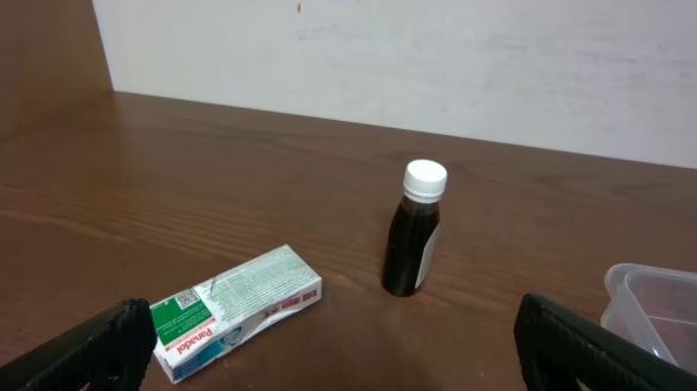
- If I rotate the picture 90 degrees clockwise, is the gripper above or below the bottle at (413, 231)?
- above
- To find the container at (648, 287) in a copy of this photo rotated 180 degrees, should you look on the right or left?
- left
